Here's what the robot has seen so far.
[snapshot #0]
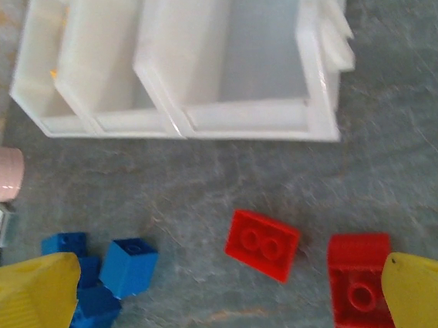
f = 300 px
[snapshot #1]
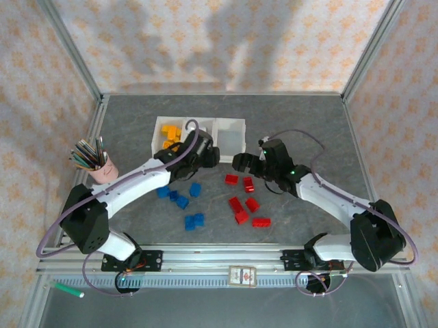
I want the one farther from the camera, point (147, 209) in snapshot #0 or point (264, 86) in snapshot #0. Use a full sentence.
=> Given point (147, 209) in snapshot #0 and point (264, 86) in snapshot #0, the farther one from the lens is point (147, 209) in snapshot #0.
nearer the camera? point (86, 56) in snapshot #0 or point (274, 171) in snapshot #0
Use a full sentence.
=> The nearer to the camera, of point (86, 56) in snapshot #0 and point (274, 171) in snapshot #0, is point (274, 171) in snapshot #0.
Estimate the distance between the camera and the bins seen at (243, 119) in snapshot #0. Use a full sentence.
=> As far as I can tell, the bins seen at (243, 119) in snapshot #0 is 197 mm from the camera.
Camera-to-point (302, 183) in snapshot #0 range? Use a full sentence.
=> Looking through the camera, point (302, 183) in snapshot #0 is about 208 mm away.
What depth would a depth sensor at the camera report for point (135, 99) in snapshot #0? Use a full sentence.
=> In camera coordinates, point (135, 99) in snapshot #0 has a depth of 331 mm.
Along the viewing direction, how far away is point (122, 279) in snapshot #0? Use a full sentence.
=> In camera coordinates, point (122, 279) in snapshot #0 has a depth of 261 mm.
